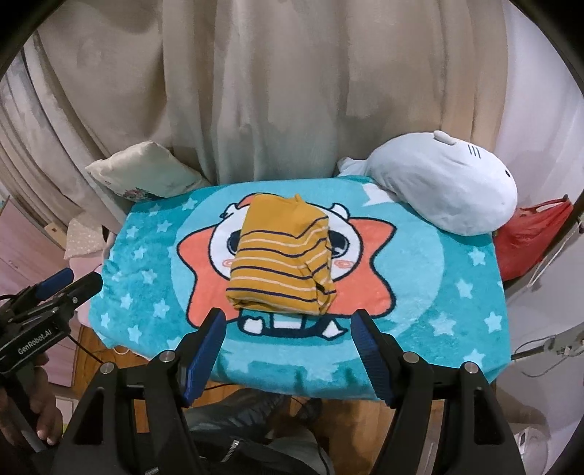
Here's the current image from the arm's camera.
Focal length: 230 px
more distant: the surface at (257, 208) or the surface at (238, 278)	surface at (257, 208)
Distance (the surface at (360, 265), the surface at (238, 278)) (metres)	0.242
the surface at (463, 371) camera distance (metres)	0.062
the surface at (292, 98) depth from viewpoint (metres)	0.429
